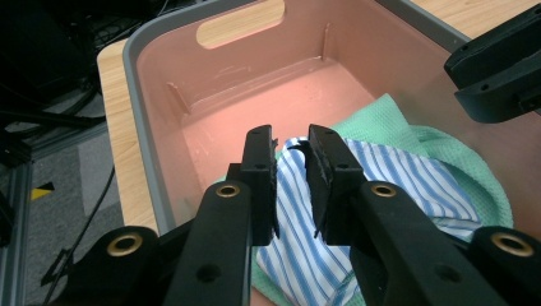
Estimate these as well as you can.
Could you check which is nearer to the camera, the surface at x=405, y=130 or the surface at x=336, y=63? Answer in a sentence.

In the comparison between the surface at x=405, y=130 and the surface at x=336, y=63, the closer to the camera is the surface at x=405, y=130.

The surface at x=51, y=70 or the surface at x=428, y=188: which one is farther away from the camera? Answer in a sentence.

Depth comparison of the surface at x=51, y=70 and the surface at x=428, y=188: the farther is the surface at x=51, y=70.

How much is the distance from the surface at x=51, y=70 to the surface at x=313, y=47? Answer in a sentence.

The estimated distance from the surface at x=313, y=47 to the surface at x=51, y=70 is 132 centimeters.

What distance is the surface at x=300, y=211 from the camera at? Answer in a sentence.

Relative to the camera, the surface at x=300, y=211 sits at a depth of 17 centimeters.

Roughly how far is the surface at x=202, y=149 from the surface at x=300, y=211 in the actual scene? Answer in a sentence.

The distance separating the surface at x=202, y=149 and the surface at x=300, y=211 is roughly 11 centimeters.

